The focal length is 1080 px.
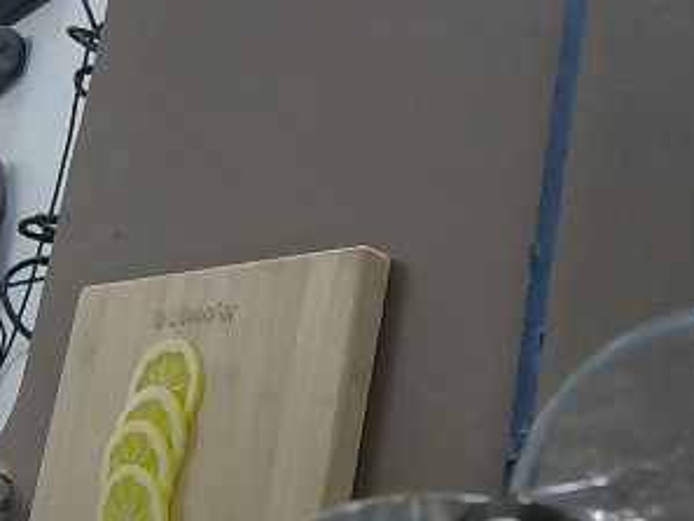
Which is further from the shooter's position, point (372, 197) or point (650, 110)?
point (372, 197)

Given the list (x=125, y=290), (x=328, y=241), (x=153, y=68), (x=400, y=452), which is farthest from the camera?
(x=153, y=68)

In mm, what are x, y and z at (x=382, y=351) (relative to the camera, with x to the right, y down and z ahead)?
(15, 40, 474)

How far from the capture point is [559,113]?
0.448m

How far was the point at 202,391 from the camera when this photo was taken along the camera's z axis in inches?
20.75

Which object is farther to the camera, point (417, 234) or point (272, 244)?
point (272, 244)

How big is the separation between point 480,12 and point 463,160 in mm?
72

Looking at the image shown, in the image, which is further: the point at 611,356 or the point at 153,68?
the point at 153,68

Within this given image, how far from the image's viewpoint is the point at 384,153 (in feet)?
1.695

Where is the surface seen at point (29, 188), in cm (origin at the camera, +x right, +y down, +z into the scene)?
(-29.4, -6.6, 102.0)

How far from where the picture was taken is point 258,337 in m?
0.511

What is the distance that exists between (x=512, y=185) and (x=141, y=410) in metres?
0.222

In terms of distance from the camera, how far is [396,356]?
466 mm

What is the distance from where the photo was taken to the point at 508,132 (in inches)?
18.31

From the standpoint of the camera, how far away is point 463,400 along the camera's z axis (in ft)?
1.416

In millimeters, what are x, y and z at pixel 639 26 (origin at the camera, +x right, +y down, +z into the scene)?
(114, -90, 434)

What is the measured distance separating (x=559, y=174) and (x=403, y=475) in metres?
0.137

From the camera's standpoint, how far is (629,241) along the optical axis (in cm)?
40.2

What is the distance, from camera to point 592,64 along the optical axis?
44.4 centimetres

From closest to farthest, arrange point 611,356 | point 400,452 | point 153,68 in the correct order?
point 611,356 < point 400,452 < point 153,68

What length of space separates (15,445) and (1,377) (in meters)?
0.289

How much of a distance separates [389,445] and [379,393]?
0.025m

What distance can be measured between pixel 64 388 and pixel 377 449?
242 mm
